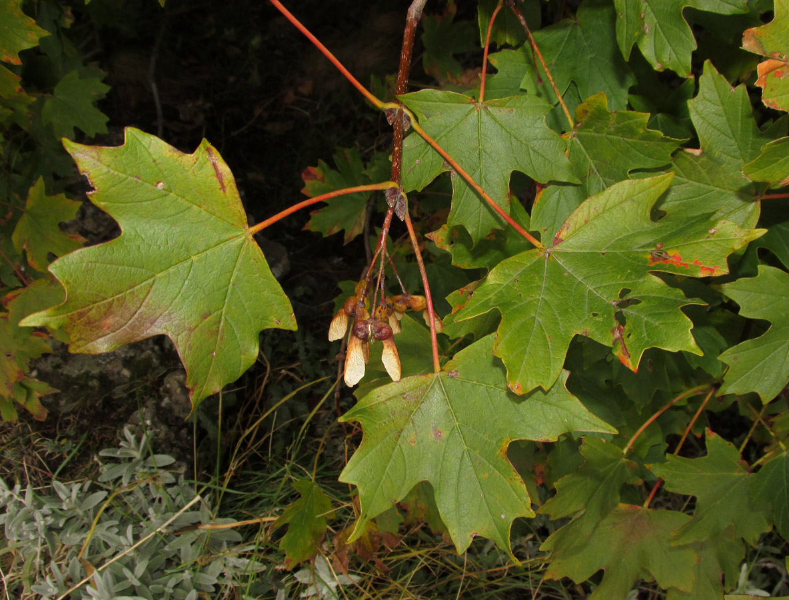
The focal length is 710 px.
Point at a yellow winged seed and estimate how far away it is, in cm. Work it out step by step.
Location: (354, 361)
Edges: (351, 387), (356, 337)
Apparent size = sqrt((356 - 351)^2 + (387 - 337)^2) = 50 px
Real size ≈ 1.6 cm
Depth = focal length * real size / apparent size = 710 * 1.6 / 50 = 22.7 cm
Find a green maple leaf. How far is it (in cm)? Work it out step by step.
Location: (601, 283)
Edges: (497, 335), (762, 231)
Apparent size = sqrt((762 - 497)^2 + (335 - 231)^2) = 285 px
Real size ≈ 8.9 cm
Depth = focal length * real size / apparent size = 710 * 8.9 / 285 = 22.2 cm
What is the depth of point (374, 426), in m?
0.229
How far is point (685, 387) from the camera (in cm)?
31.9
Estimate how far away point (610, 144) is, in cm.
24.8
